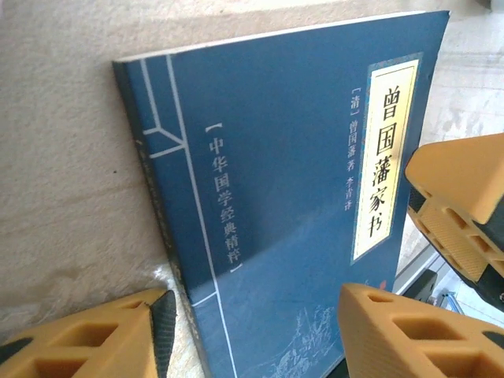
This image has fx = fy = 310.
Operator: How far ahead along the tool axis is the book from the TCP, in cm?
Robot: 2.1 cm
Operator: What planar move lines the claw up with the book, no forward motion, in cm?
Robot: 0.6 cm to the right, 4.5 cm up
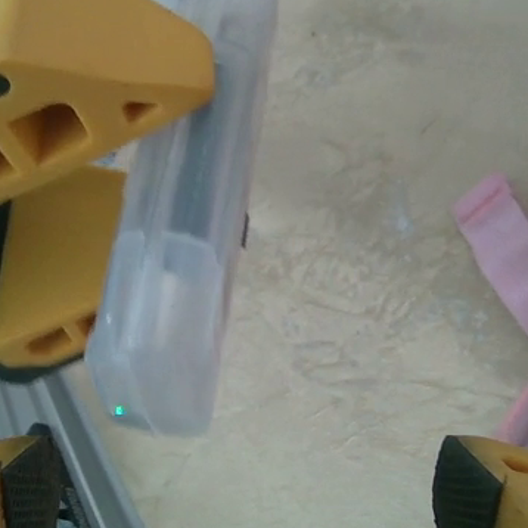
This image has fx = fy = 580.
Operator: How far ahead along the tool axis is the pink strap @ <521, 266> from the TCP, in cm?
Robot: 13.6 cm
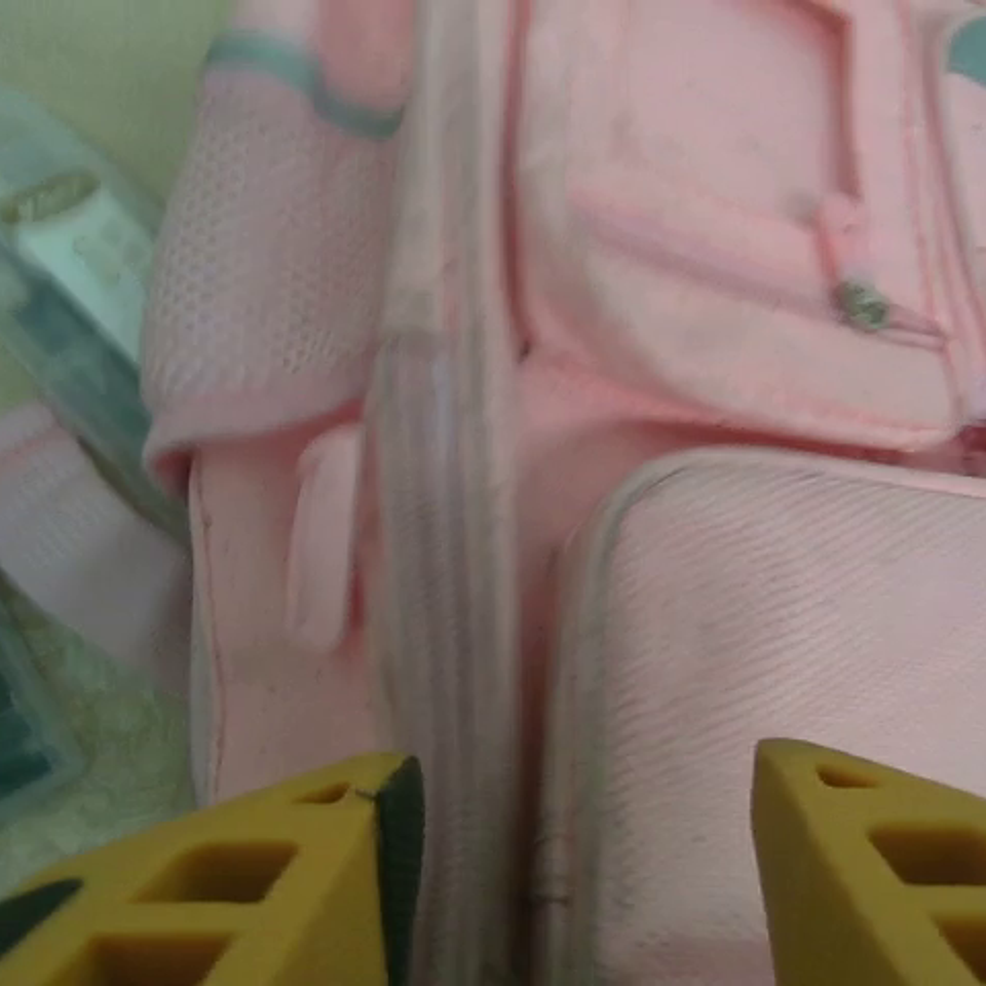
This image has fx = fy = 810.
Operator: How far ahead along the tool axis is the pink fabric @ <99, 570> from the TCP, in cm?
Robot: 7.9 cm
